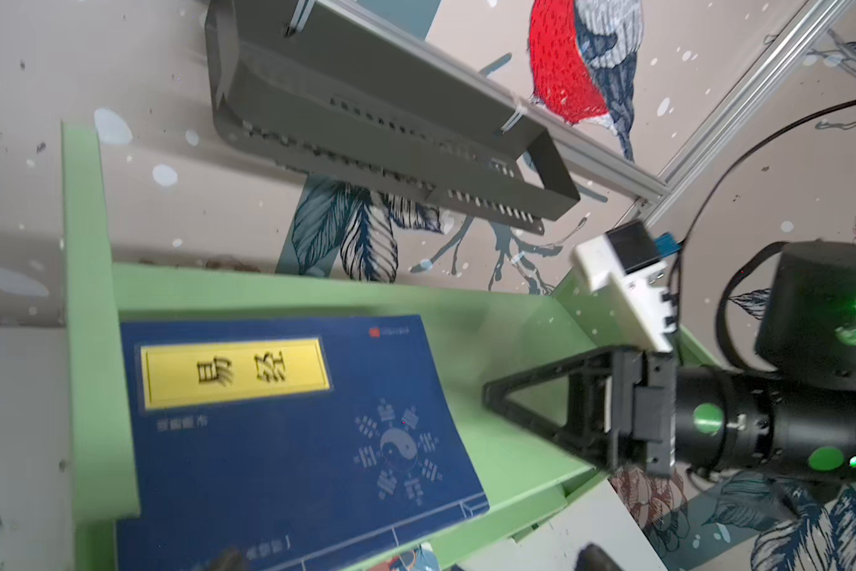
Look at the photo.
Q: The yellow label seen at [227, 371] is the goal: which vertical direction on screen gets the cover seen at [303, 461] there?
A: Up
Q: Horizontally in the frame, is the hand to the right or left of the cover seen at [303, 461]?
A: Right
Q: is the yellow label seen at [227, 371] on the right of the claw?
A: No
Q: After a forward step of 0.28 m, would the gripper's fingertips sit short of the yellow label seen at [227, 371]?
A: No
